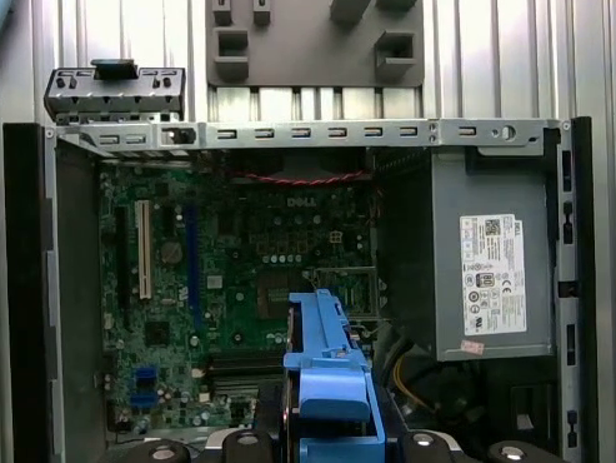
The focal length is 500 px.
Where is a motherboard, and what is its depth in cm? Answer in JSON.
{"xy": [206, 250], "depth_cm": 44.4}
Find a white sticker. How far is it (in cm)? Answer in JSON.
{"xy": [492, 239], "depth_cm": 32.1}
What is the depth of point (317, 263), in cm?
45.2
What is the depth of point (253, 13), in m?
0.44
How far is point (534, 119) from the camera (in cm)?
30.9
